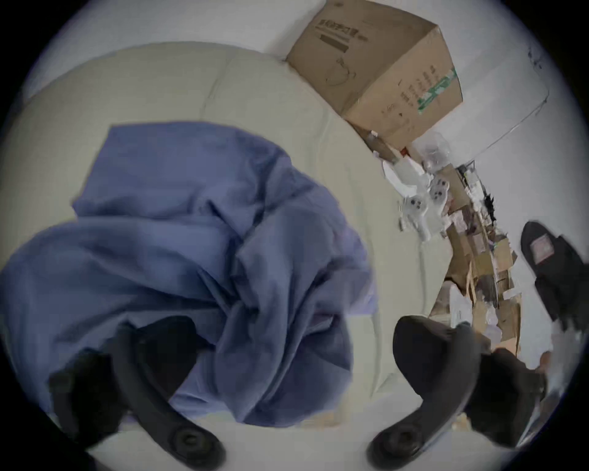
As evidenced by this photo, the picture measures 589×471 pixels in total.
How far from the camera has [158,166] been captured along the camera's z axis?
0.403 feet

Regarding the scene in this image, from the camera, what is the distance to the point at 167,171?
125mm

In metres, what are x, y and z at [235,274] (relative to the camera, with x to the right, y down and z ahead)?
(-0.043, 0.028, 0.120)

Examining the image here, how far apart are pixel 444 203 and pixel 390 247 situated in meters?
0.365

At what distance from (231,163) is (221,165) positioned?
11 millimetres

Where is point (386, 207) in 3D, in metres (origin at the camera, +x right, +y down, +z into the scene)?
(0.196, -0.062, 0.338)

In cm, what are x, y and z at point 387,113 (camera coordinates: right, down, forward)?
(33.9, -44.8, 47.6)

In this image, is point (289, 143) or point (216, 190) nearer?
point (216, 190)

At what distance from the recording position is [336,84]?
442 mm

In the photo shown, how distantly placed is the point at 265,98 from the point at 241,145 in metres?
0.207

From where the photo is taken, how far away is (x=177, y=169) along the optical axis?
0.129 meters

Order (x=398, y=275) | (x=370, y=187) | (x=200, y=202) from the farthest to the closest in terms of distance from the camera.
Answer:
(x=370, y=187), (x=398, y=275), (x=200, y=202)

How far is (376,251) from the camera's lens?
254 millimetres

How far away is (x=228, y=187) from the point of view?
0.481ft

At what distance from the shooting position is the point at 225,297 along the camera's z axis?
0.117 m

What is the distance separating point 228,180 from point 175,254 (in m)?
0.083

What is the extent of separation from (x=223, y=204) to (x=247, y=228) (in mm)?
30

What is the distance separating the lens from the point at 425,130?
0.602 m

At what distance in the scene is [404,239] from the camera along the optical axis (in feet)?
1.090

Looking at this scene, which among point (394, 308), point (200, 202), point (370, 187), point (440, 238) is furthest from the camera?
point (440, 238)

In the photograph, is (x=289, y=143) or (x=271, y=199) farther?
(x=289, y=143)

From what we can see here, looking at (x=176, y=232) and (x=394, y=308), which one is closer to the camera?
(x=176, y=232)

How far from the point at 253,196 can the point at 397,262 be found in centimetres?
26.8
